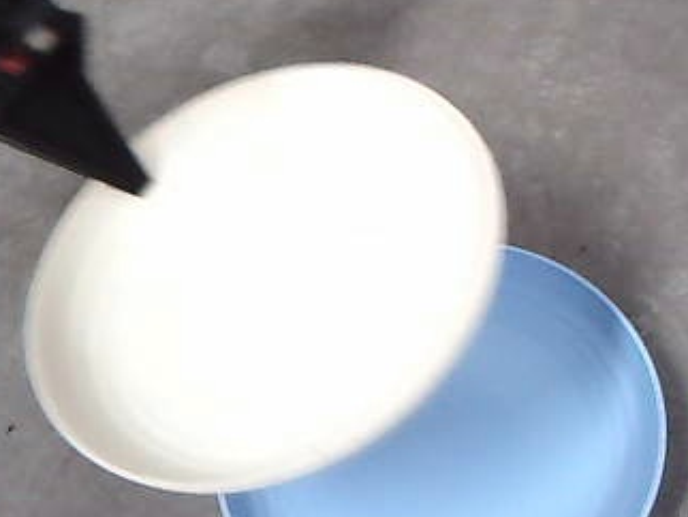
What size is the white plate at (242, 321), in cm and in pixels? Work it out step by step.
Actual size ≈ 20.1 cm
Edges: (52, 422), (480, 137)
Size in pixels = √((480 - 52)² + (422 - 137)²) = 514 px
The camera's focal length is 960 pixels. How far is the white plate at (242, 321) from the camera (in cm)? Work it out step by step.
Depth = focal length × actual size / size in pixels = 960 × 20.1 / 514 = 37.5 cm
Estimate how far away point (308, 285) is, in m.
0.397
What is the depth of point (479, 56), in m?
0.582
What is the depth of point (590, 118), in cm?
53.3
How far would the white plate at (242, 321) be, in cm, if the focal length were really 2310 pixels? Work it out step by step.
Depth = focal length × actual size / size in pixels = 2310 × 20.1 / 514 = 90.3 cm
